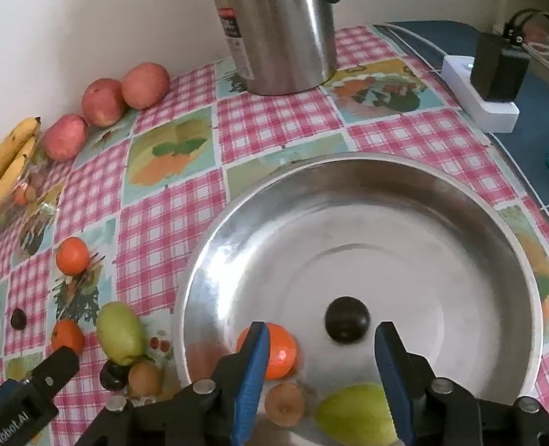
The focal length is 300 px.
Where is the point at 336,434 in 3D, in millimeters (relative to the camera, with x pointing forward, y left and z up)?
(132, -30, -115)

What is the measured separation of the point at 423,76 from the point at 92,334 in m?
0.453

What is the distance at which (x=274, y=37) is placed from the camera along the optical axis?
0.273 m

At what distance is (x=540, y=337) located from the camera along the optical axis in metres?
0.115

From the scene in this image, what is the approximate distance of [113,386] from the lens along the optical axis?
7.26 inches

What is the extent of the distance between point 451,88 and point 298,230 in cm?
25.2

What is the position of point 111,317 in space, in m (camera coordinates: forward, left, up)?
(0.193, 0.124, -0.066)

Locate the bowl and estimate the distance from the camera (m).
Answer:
[419, 191], 0.202 m

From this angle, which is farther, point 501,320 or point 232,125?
point 232,125

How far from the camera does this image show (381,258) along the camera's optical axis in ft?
0.668

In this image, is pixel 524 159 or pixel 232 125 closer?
pixel 524 159

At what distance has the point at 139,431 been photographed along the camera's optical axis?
0.062 meters

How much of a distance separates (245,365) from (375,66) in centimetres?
37.0

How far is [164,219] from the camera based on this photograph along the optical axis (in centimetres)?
27.4

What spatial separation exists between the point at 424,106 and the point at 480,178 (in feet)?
0.344

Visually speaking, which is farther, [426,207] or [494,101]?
[494,101]

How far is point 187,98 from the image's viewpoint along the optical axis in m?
0.383

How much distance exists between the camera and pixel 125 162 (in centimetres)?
33.6
